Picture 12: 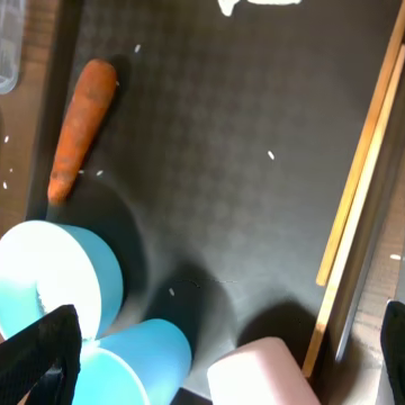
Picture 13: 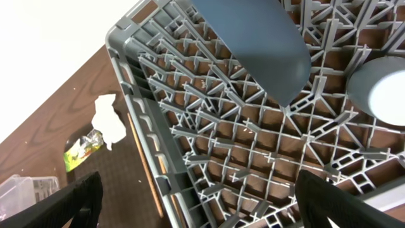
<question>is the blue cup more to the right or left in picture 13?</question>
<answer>right</answer>
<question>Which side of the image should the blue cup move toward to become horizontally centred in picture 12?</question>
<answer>right</answer>
